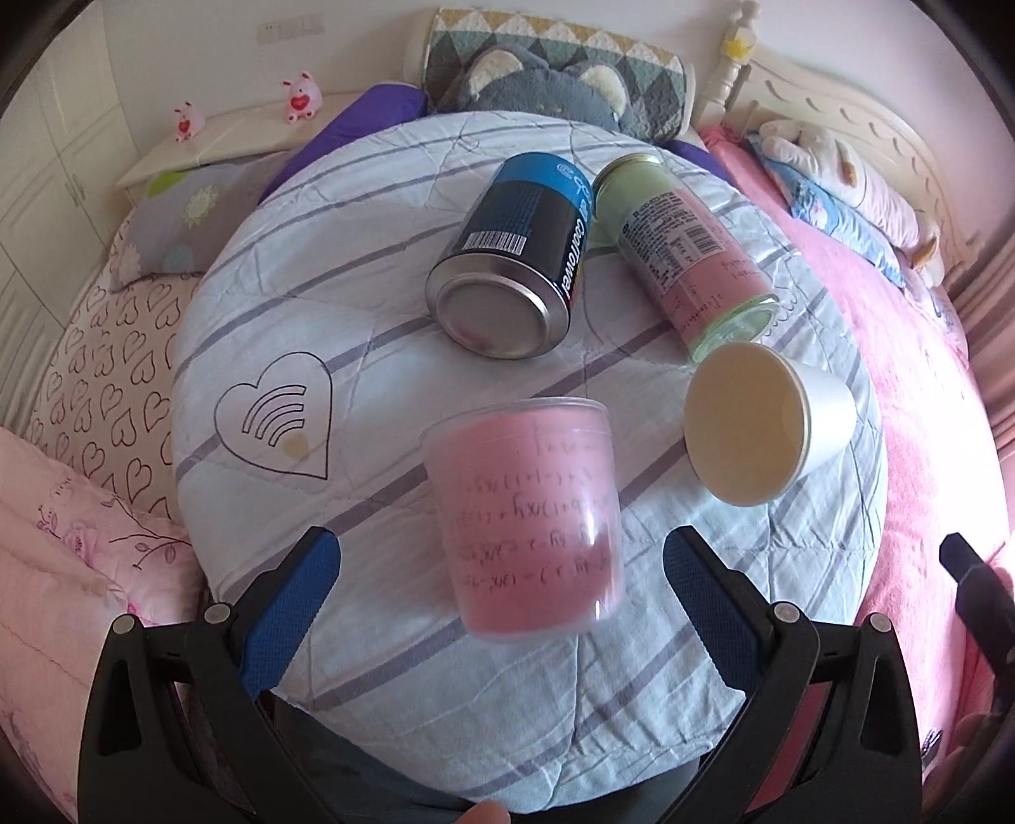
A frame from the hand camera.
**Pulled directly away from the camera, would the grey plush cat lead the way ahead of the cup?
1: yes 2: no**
1

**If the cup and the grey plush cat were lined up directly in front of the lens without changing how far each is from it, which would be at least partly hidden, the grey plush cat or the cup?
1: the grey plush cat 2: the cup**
1

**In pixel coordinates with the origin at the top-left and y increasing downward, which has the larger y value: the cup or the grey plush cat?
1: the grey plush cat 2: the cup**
2

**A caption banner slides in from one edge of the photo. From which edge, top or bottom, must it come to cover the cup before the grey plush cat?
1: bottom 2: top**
1

